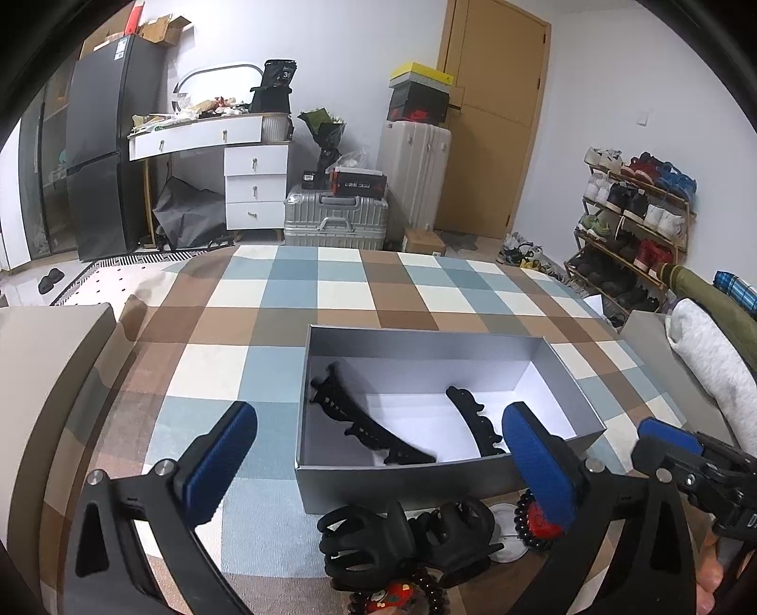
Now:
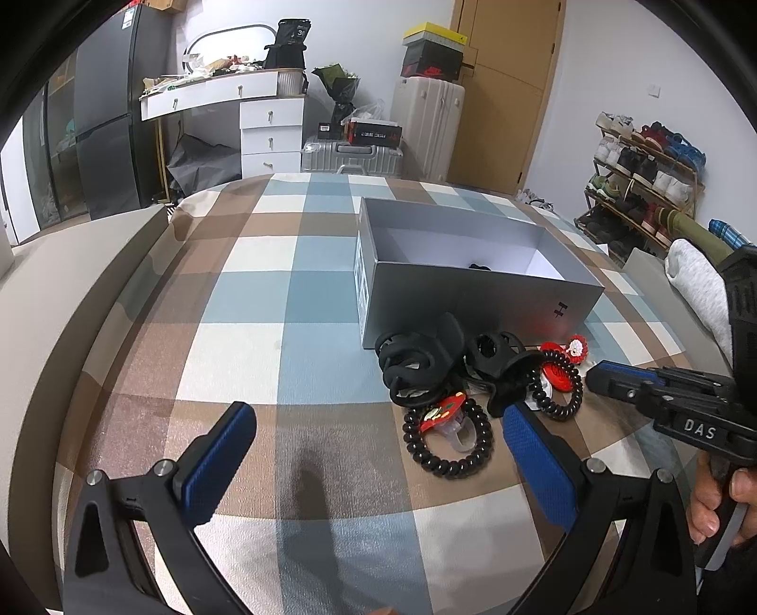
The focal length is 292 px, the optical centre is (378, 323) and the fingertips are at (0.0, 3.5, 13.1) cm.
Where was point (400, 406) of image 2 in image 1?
[344, 591]
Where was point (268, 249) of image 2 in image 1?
[216, 364]
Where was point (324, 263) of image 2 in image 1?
[272, 390]
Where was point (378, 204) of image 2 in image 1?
[326, 335]
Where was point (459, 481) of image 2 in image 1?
out of view
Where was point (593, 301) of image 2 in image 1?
[593, 439]
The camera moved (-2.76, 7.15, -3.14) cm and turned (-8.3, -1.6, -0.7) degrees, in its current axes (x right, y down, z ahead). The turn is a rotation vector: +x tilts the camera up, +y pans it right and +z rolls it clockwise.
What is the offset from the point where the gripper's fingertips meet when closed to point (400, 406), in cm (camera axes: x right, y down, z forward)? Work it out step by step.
Match in image 1: (344, 591)
Lens distortion: too large to triangulate
Depth ≈ 14.6 cm
Right of the camera ≈ 1.1 cm
Down from the camera ≈ 4.3 cm
Offset = (right, down, depth) − fingertips = (1.1, 4.3, 14.6) − (0.0, 3.5, 13.1) = (1.1, 0.8, 1.5) cm
Between the fingers? maybe
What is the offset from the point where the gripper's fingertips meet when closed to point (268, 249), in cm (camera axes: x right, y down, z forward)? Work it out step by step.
Match in image 1: (216, 364)
Lens distortion: too large to triangulate
Depth ≈ 25.5 cm
Right of the camera ≈ -10.5 cm
Down from the camera ≈ -7.0 cm
Offset = (right, down, depth) − fingertips = (-10.5, -7.0, 25.5) − (0.0, 3.5, 13.1) = (-10.5, -10.5, 12.4) cm
Between the fingers? no
